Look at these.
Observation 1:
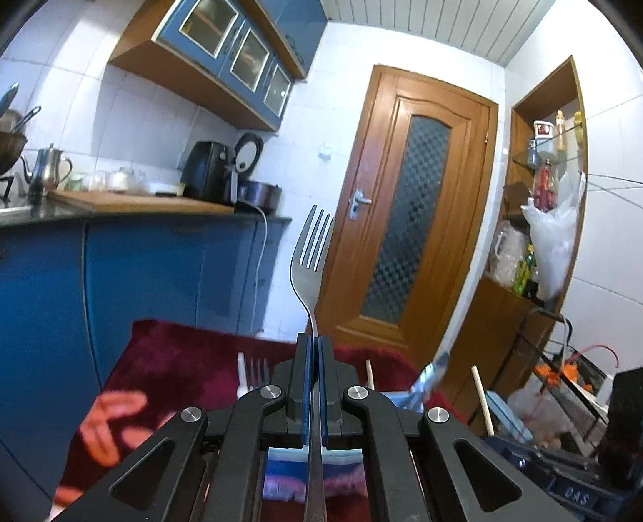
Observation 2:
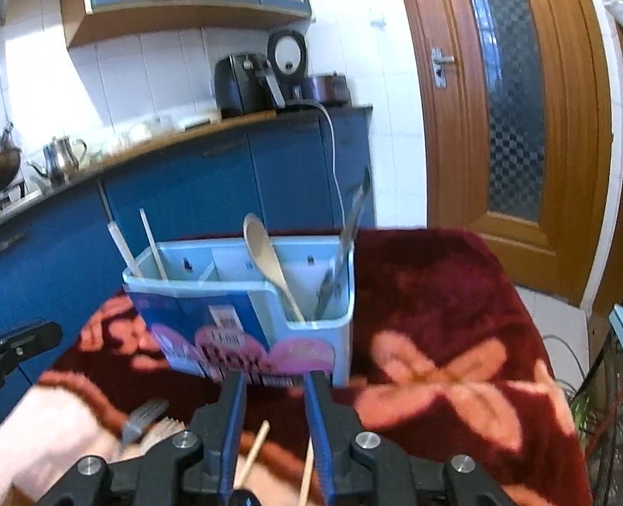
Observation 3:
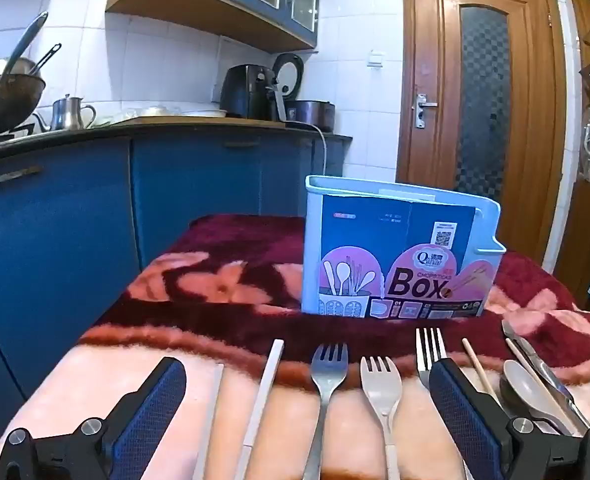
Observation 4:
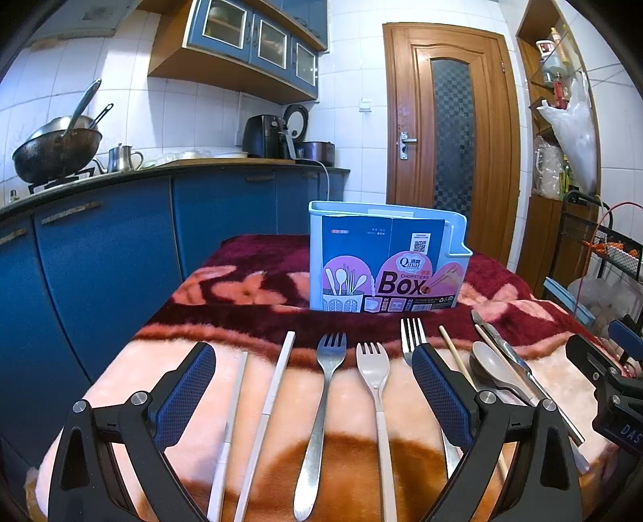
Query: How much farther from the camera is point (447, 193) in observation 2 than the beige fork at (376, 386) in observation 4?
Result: 47.5 inches
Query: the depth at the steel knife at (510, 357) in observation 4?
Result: 6.7 inches
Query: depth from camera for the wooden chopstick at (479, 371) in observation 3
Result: 7.0 inches
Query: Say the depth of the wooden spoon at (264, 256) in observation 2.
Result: 9.8 inches
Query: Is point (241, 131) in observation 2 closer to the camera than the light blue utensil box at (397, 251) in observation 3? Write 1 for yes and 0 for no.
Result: 0
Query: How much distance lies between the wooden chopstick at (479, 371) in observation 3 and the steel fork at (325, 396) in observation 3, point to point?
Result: 4.6 inches
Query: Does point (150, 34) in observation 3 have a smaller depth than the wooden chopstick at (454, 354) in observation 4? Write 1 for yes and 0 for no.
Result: 0
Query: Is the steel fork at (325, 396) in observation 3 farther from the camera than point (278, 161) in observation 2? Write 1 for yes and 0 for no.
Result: 0
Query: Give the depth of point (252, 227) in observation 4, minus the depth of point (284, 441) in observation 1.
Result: 31.8 inches
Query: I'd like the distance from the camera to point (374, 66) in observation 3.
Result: 55.5 inches
